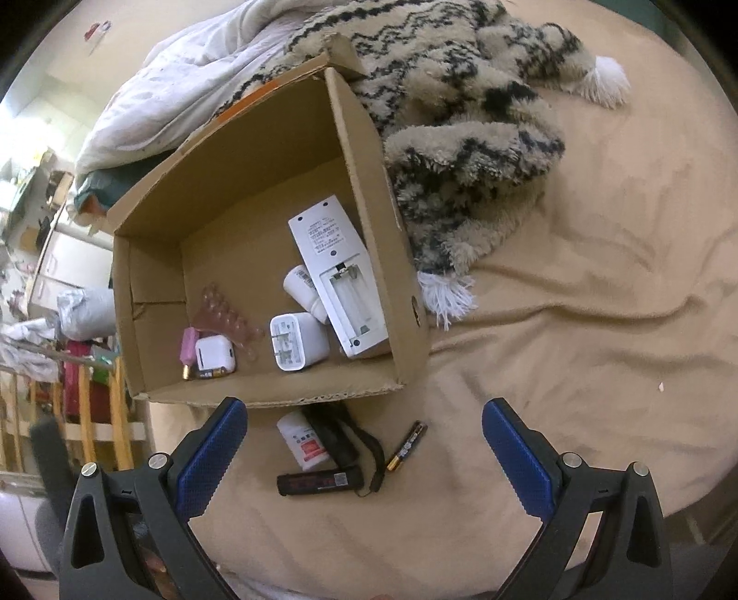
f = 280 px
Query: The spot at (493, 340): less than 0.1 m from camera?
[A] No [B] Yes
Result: A
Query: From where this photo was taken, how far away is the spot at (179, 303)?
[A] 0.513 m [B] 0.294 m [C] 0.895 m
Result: B
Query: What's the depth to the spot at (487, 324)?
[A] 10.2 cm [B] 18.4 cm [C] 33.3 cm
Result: B
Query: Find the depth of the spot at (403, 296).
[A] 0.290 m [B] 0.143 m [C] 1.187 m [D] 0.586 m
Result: B
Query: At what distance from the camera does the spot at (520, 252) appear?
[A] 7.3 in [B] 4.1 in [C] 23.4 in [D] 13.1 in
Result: A
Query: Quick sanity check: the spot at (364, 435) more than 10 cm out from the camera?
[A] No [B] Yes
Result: B
